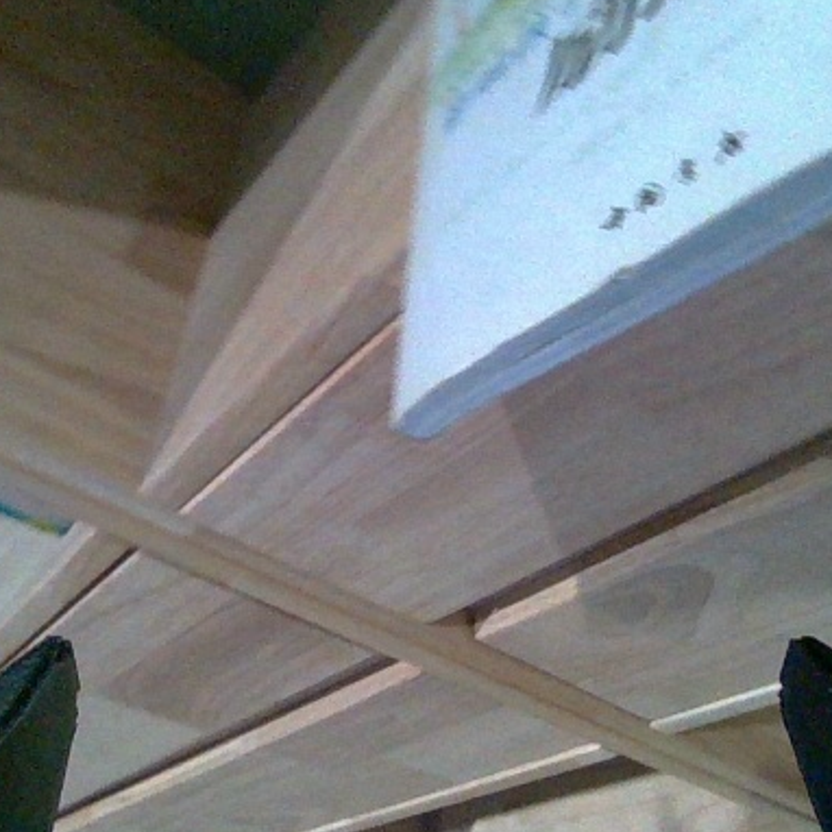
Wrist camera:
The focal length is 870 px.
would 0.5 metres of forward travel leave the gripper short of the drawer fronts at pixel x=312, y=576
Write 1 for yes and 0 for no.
0
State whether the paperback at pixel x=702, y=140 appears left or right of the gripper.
right
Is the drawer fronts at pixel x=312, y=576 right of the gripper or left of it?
left
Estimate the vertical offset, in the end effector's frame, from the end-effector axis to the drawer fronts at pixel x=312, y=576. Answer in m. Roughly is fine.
0.16 down
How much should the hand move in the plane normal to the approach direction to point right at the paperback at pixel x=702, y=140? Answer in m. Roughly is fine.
0.05 right, 0.05 up
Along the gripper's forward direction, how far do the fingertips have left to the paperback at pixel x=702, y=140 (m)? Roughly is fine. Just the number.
0.07
